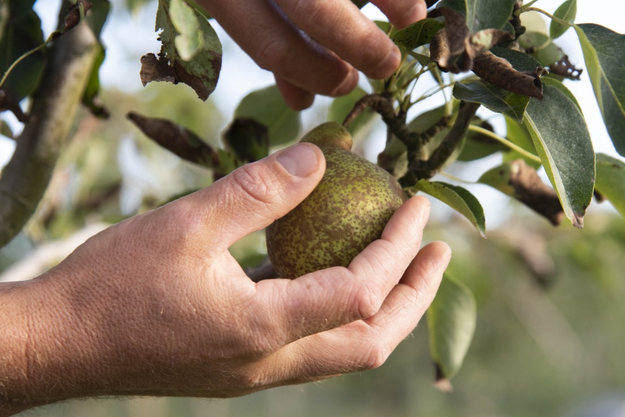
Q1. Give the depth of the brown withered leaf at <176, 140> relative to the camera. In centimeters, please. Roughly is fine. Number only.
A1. 45

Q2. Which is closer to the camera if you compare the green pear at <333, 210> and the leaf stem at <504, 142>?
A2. green pear

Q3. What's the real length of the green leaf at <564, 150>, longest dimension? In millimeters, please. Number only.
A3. 60

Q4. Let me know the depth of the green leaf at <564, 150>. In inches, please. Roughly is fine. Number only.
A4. 14

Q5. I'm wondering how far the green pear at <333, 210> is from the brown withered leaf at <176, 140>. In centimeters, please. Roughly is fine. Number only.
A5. 12

